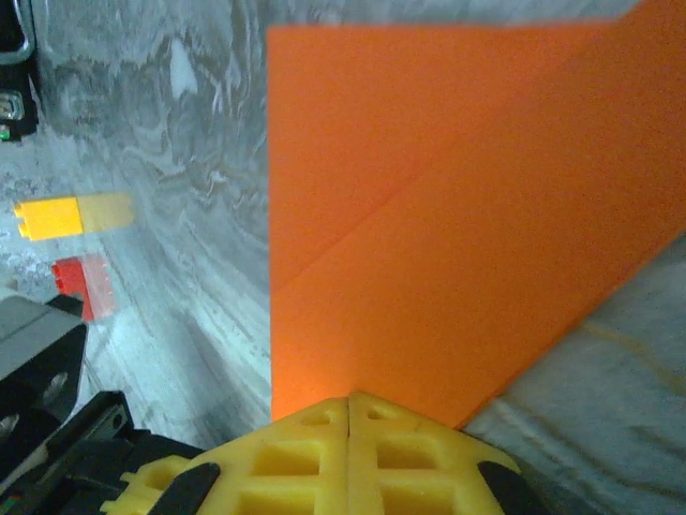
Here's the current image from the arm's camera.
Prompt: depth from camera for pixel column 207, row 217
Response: The camera is separated from pixel column 207, row 217 by 142 mm.

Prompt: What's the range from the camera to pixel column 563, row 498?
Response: The camera sees pixel column 563, row 498 at a depth of 61 mm.

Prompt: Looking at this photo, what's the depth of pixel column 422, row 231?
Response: Pixel column 422, row 231 lies at roughly 68 mm from the camera.

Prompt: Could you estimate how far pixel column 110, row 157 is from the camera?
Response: Measured from the camera, pixel column 110, row 157 is 229 mm away.

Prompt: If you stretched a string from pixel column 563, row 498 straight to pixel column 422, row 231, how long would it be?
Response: Pixel column 563, row 498 and pixel column 422, row 231 are 45 mm apart.

